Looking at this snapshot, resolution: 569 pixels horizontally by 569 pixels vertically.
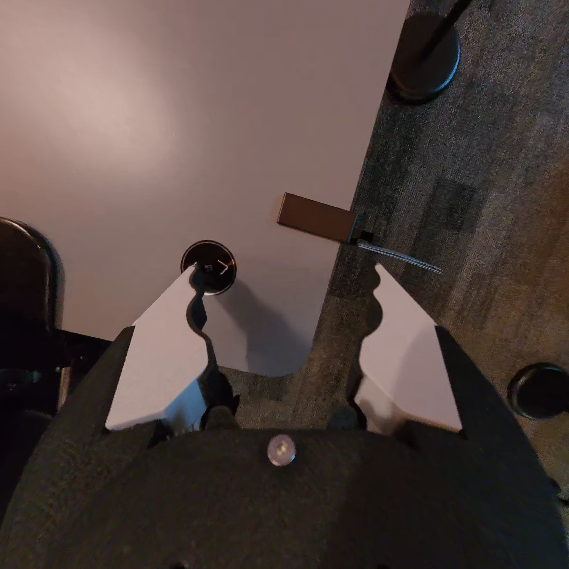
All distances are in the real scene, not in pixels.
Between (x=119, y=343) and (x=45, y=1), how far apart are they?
0.619 feet

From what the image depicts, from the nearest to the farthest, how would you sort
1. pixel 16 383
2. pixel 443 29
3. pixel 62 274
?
pixel 62 274, pixel 16 383, pixel 443 29

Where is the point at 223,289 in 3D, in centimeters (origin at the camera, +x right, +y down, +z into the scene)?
(-3.9, 0.3, 15.3)

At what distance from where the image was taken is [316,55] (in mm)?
129

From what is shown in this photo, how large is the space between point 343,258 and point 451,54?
0.70m

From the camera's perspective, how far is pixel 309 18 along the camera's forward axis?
12.6 cm

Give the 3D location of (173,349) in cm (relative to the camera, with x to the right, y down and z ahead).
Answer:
(-3.5, 2.1, 7.6)

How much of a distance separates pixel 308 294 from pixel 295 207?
2.15 inches

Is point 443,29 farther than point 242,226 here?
Yes

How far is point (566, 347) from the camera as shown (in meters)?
0.94

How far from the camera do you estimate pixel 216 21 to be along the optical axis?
127mm

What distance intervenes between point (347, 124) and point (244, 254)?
0.312ft

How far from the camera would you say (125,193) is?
143mm

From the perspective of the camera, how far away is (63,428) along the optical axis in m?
0.06

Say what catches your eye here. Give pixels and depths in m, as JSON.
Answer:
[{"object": "black round disc", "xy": [212, 264], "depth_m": 0.150}, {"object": "brown rectangular block", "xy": [317, 219], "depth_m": 0.143}]

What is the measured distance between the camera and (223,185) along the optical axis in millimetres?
142

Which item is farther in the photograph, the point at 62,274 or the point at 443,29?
the point at 443,29

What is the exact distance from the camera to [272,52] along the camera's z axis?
129mm
